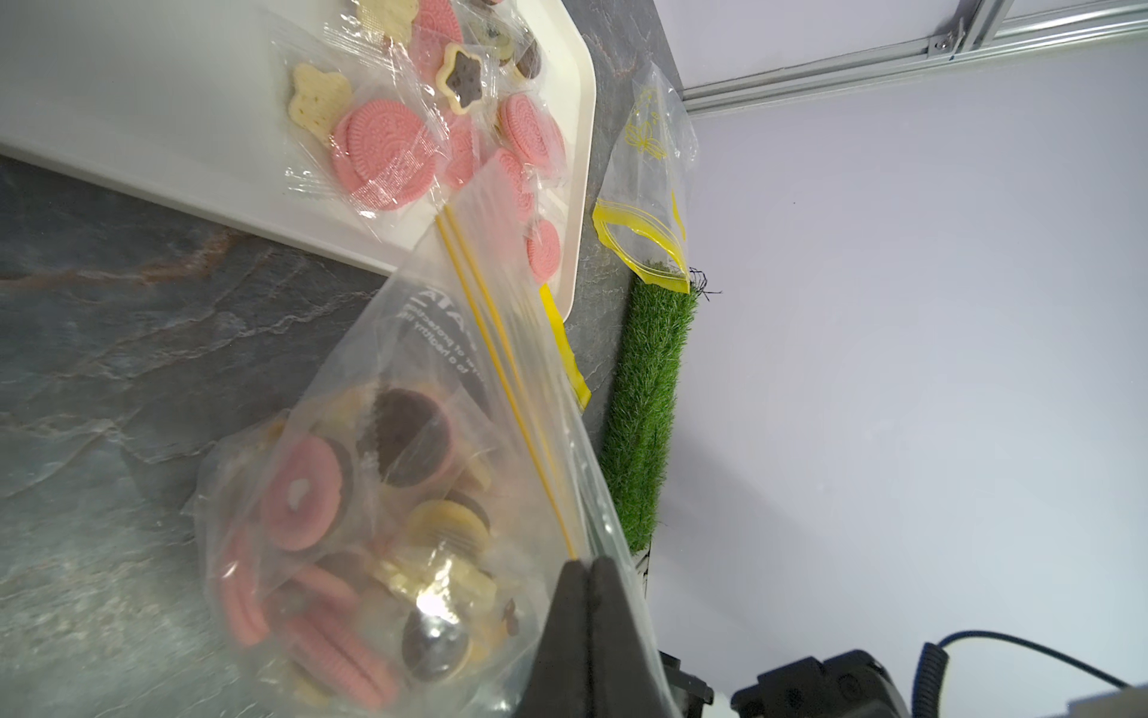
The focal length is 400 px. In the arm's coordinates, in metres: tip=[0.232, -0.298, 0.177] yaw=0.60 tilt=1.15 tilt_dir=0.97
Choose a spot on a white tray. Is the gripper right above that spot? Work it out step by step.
White tray: at (123, 94)
Spot straight below the gripper: (231, 466)
Error right in the picture ≈ -0.018 m
Error up in the picture ≈ 0.123 m
Picture right, in the arm's axes = (cos(yaw), sin(yaw)) = (cos(0.60), sin(0.60)) = (0.825, 0.565)
Picture up, in the arm's axes = (-sin(yaw), cos(yaw)) = (-0.565, 0.825)
Move = error right * picture right + error up * picture up = -0.018 * (0.825, 0.565) + 0.123 * (-0.565, 0.825) = (-0.084, 0.091) m
New position = tip + move = (0.232, -0.298) + (-0.084, 0.091) = (0.148, -0.207) m
Length of the move = sqrt((-0.084)^2 + 0.091^2) = 0.124 m
Lined up (within 0.02 m)? 0.124 >= 0.02, so no
